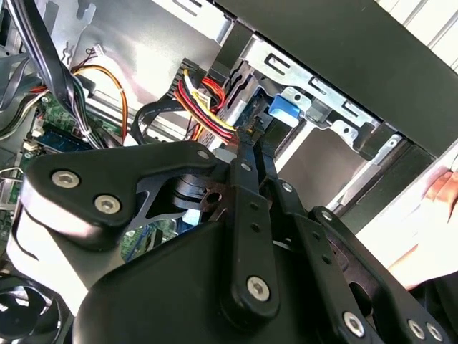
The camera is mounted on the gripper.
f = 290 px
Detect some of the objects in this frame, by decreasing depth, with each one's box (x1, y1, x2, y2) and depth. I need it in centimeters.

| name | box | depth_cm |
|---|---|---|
| green circuit board | [121, 219, 177, 262] | 37.3 |
| green circuit board | [8, 152, 37, 205] | 31.2 |
| green circuit board | [38, 95, 121, 138] | 29.0 |
| black cable bundle | [0, 95, 36, 138] | 28.9 |
| black cable bundle | [6, 0, 114, 149] | 20.7 |
| black cable bundle | [0, 57, 30, 111] | 20.6 |
| multicolored wire bundle | [174, 70, 235, 144] | 15.7 |
| blue plastic latch | [268, 95, 301, 128] | 14.9 |
| open metal computer case | [0, 0, 458, 250] | 14.5 |

